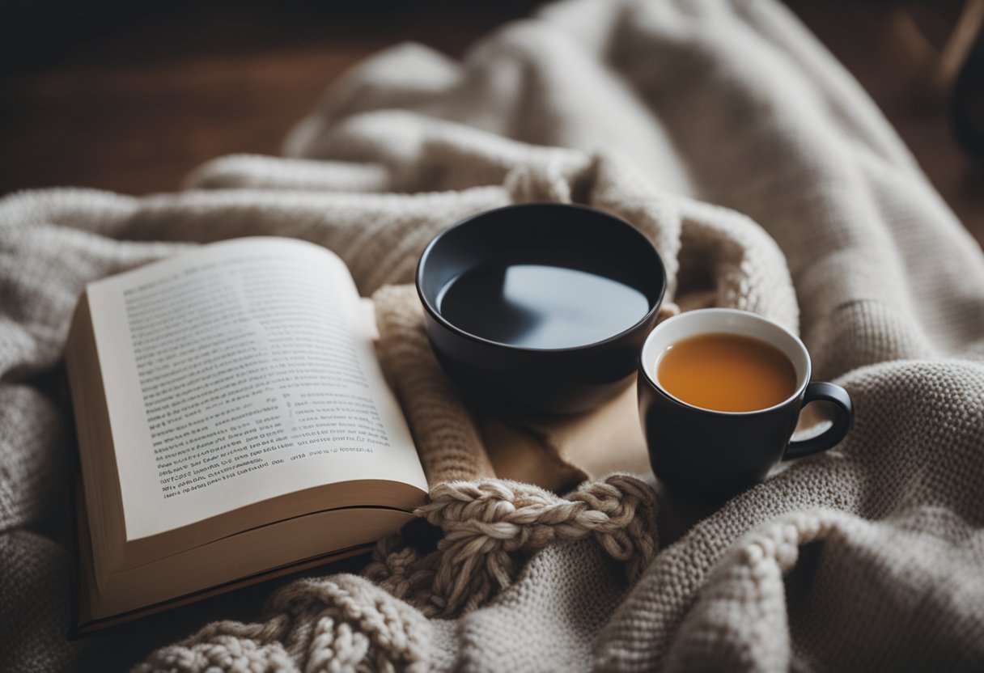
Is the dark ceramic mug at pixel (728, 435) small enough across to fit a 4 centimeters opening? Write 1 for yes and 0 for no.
0
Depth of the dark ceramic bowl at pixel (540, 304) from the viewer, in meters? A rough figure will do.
Approximately 0.63 meters
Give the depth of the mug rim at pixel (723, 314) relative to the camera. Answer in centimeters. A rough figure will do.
Approximately 59 centimeters
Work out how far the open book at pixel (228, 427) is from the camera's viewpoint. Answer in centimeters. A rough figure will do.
Approximately 58 centimeters
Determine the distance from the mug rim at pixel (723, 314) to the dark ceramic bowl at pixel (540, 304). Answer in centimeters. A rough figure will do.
Approximately 10 centimeters
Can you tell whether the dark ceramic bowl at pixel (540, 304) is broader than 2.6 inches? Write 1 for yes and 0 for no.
1
